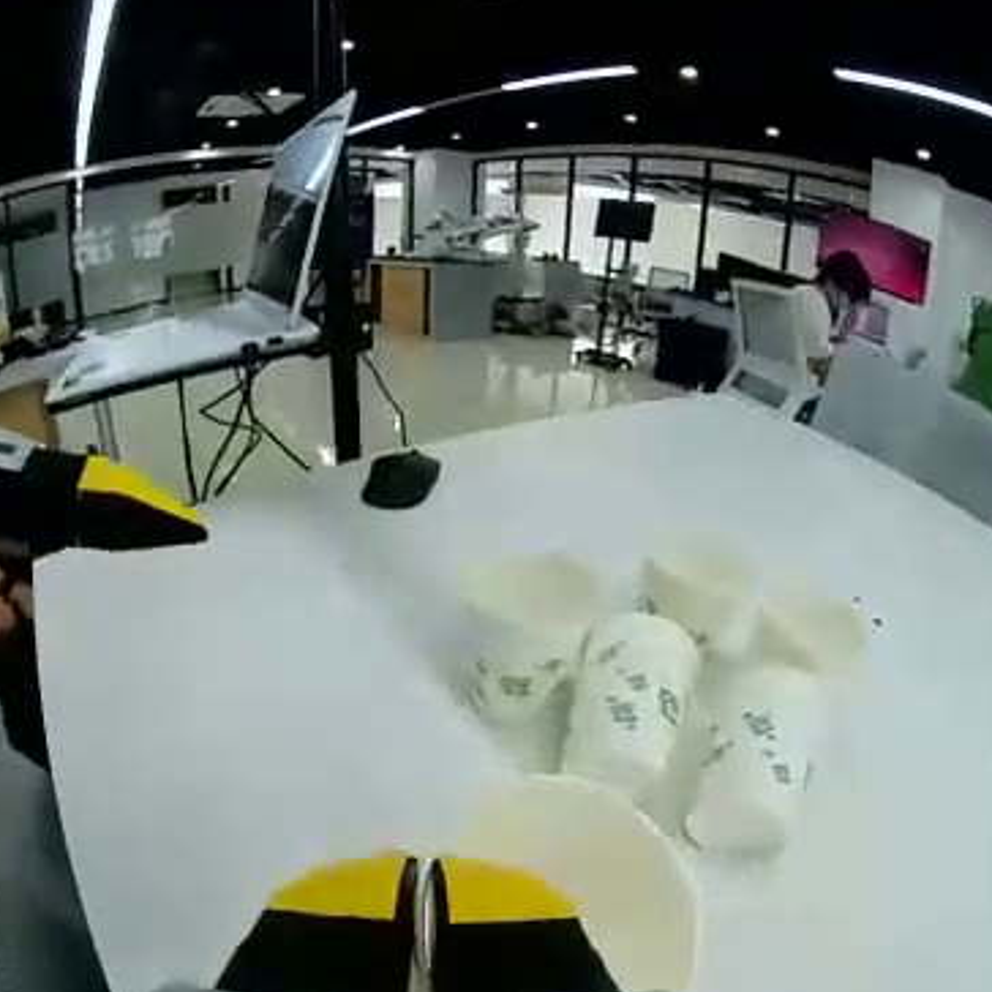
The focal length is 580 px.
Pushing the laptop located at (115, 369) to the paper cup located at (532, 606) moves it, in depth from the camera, closer
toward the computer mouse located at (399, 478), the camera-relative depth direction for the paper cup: farther
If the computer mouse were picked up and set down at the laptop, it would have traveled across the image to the left.
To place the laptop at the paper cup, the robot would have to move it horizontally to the right in the image.
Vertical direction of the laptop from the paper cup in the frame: up
